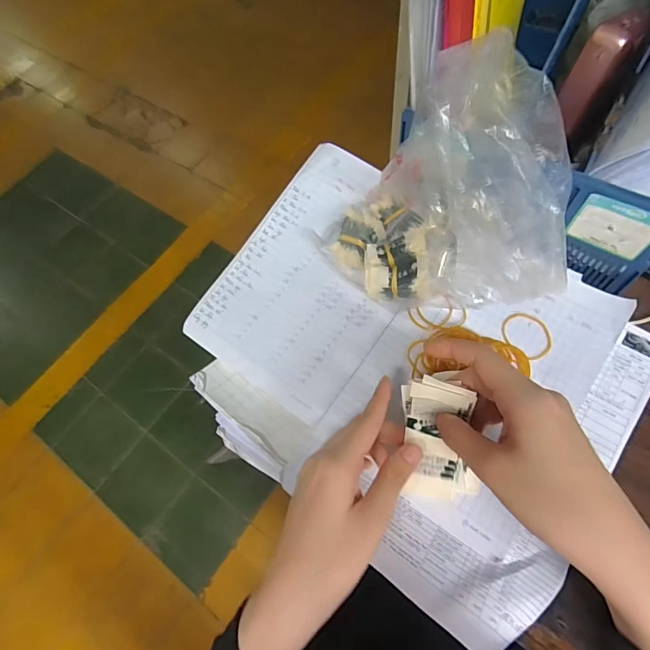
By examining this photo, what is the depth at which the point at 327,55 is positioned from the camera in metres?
1.753

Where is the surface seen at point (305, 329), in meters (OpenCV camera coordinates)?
(-0.018, 0.005, 0.387)

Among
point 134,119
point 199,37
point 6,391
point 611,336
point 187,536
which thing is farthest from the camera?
point 199,37

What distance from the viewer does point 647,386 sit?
0.342m

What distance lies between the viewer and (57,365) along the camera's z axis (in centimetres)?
118.0

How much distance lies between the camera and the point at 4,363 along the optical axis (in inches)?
50.42

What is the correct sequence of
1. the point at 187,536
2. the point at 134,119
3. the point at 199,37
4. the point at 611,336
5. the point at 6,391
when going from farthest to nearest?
the point at 199,37 → the point at 134,119 → the point at 6,391 → the point at 187,536 → the point at 611,336

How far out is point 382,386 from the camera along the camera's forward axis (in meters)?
0.298

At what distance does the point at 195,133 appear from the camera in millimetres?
1596

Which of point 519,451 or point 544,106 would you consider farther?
point 544,106

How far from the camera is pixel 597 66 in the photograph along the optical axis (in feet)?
1.118

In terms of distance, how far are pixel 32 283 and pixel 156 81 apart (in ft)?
3.162

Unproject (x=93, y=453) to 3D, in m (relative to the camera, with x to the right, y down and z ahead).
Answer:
(-0.615, 0.342, 1.087)

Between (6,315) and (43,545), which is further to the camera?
(6,315)

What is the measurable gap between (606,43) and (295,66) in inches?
66.96

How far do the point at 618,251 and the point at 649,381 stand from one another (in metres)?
0.112

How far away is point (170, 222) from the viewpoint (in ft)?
4.688

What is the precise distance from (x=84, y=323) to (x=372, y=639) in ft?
4.432

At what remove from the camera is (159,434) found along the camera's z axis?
1.143 m

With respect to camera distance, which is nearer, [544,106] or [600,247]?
[544,106]

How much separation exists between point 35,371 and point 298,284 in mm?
1305

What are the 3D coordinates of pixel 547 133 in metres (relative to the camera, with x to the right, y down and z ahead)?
(0.165, -0.142, 0.304)

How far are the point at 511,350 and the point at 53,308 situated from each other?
4.733 feet
